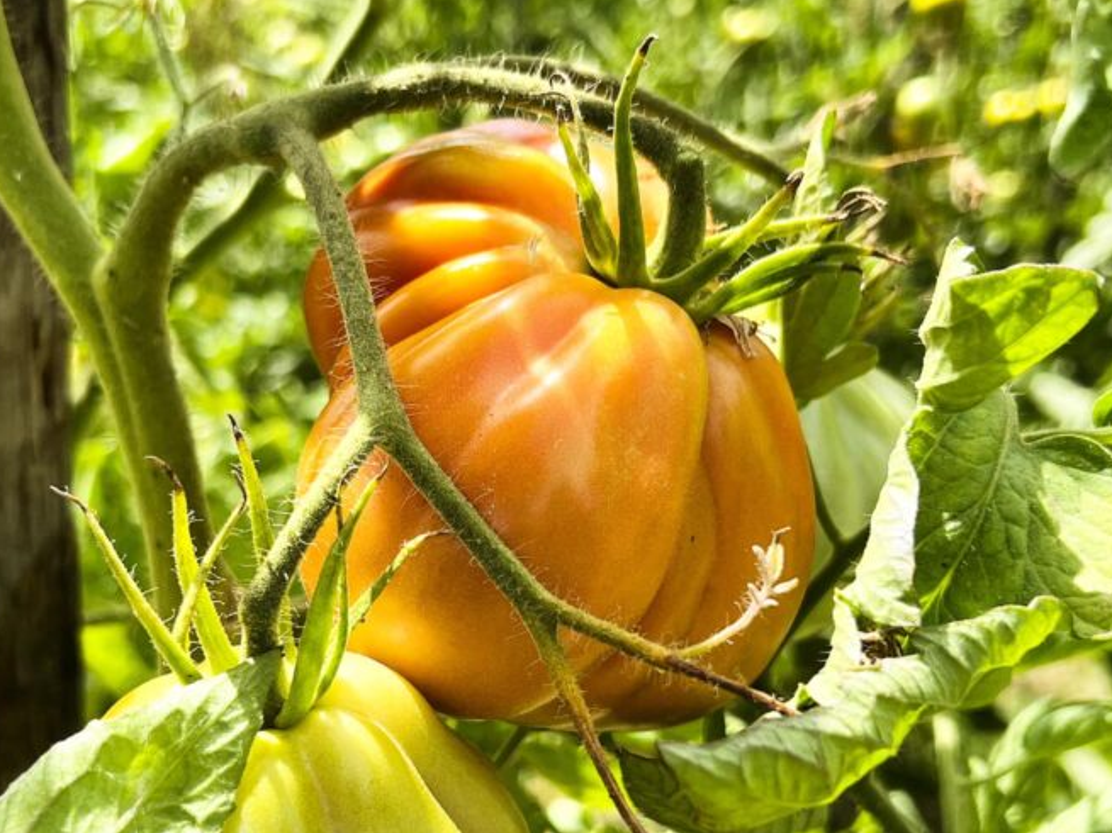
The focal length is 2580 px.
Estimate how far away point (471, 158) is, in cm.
43.8
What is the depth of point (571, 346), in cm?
39.3
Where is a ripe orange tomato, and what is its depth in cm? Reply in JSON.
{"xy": [556, 441], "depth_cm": 38.8}
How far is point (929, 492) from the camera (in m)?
0.387
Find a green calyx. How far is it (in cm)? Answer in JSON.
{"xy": [690, 234], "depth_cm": 41.0}
